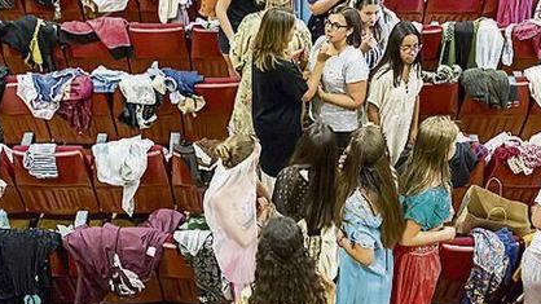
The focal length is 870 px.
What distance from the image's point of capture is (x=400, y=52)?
4.86m

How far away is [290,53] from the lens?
5.02 m

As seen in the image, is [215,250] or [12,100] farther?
[12,100]

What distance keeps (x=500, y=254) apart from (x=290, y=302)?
59.0 inches

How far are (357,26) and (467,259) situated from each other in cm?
148

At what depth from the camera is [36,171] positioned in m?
5.45

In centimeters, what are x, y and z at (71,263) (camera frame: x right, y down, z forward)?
(-104, 59, 477)

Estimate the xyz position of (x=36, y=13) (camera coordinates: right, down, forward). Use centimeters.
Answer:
(-190, -114, 747)

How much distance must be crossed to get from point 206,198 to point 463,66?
9.77 feet

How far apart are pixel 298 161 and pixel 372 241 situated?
51cm

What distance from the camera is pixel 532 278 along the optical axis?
423 centimetres

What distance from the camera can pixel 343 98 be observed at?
4952 mm

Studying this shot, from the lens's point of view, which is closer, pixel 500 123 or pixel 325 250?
pixel 325 250

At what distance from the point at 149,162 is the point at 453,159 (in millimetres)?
1841

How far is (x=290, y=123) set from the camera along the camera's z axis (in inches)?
199

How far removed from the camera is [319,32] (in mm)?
6366

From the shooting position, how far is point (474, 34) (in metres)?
6.32

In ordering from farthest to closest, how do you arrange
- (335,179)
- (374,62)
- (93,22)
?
(93,22) > (374,62) > (335,179)

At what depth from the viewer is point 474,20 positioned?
7265mm

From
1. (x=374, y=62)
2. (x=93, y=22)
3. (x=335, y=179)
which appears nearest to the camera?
(x=335, y=179)

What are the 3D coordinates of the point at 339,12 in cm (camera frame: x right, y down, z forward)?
(39, -78, 486)

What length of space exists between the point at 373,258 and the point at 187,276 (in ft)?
4.32

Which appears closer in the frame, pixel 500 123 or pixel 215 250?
pixel 215 250
